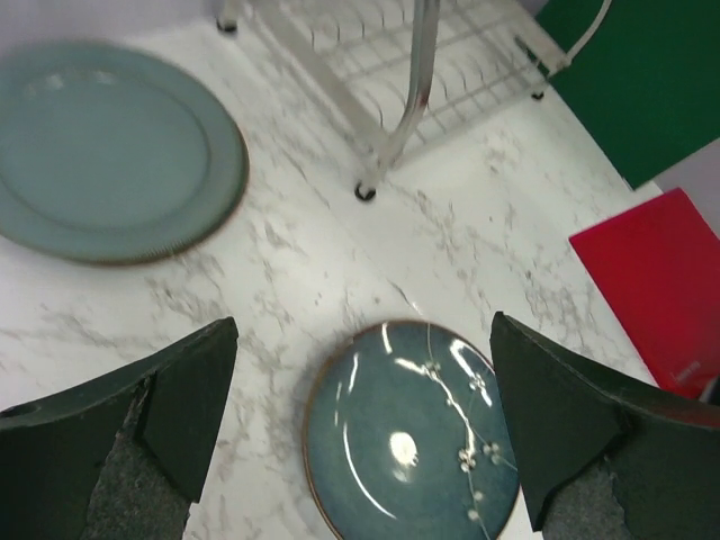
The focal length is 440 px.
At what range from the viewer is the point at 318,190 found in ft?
1.566

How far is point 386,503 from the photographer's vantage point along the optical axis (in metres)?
0.375

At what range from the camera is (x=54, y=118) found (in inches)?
14.84

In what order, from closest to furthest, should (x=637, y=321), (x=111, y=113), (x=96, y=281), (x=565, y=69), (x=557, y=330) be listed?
(x=96, y=281) < (x=111, y=113) < (x=557, y=330) < (x=637, y=321) < (x=565, y=69)

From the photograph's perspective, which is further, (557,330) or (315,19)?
(315,19)

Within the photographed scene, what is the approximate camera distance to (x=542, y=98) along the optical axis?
2.277 feet

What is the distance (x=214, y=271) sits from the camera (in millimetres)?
403

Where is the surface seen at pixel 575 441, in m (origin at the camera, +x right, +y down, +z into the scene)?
(0.042, 0.034, 0.088)

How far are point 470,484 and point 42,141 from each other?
1.564 ft

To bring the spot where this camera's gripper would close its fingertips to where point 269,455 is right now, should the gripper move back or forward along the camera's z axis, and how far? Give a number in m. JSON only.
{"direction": "forward", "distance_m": 0.212}

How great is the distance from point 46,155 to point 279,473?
0.326 meters

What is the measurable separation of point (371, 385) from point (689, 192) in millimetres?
686

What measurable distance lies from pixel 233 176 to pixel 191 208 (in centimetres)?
5.0

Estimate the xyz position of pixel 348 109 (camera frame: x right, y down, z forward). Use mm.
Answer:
(-19, -167, 455)

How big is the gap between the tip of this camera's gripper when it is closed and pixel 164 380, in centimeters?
6.8

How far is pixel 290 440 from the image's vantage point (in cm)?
37.2

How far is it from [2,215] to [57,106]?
0.117m

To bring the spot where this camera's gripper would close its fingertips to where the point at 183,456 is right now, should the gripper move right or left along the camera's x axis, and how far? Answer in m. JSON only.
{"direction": "left", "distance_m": 0.042}

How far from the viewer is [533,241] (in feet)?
1.848

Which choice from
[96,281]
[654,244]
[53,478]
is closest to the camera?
[53,478]

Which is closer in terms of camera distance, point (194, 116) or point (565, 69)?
point (194, 116)

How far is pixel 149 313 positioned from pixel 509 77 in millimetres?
592

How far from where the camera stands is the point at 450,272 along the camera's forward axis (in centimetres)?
49.7

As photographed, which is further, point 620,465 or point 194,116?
point 194,116

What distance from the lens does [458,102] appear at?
0.610m

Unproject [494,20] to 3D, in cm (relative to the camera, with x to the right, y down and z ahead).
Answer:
(21.3, -41.8, 72.8)

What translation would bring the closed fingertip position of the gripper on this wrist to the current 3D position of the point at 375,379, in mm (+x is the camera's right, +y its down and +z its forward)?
(10, 82, 262)
